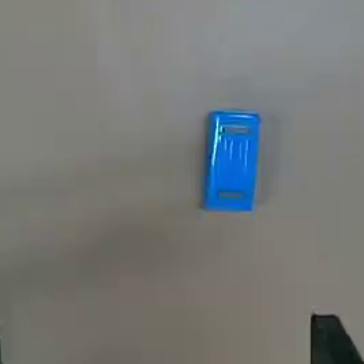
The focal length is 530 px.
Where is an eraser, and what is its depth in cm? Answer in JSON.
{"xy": [231, 160], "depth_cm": 56.8}
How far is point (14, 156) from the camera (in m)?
0.611
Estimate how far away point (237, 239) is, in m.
0.616
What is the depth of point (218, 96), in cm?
59.9
